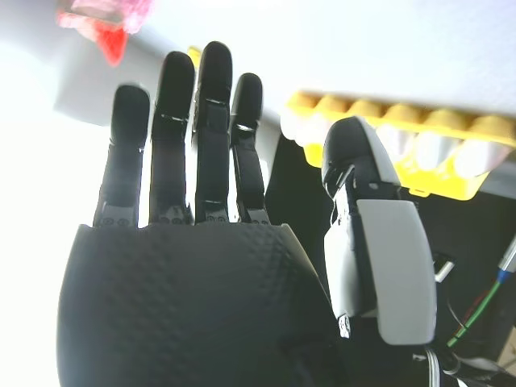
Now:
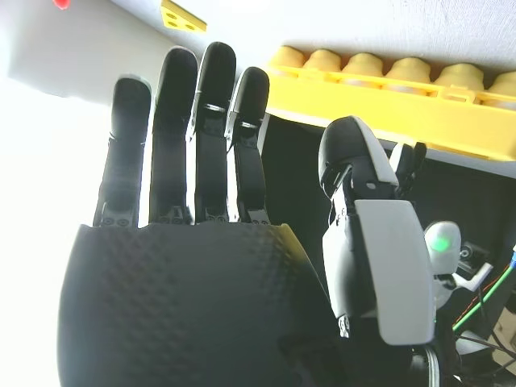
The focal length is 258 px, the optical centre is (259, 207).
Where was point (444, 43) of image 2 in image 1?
[432, 93]
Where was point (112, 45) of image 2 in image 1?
[142, 82]
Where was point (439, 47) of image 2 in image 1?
[428, 97]
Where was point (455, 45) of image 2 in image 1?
[441, 96]
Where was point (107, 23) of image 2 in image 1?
[139, 64]
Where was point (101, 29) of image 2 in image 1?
[133, 68]
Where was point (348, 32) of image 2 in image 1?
[350, 81]
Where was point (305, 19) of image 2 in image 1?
[314, 70]
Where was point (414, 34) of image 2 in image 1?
[406, 86]
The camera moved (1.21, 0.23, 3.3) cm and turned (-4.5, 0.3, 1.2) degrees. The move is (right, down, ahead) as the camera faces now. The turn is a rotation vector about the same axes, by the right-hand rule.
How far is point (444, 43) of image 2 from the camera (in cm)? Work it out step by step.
Match in image 1: (432, 93)
Lens distortion: too large to triangulate
Depth by eye ≈ 19.8 cm
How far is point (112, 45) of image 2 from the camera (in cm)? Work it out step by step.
Match in image 1: (142, 82)
Lens distortion: too large to triangulate
Depth by eye ≈ 31.5 cm
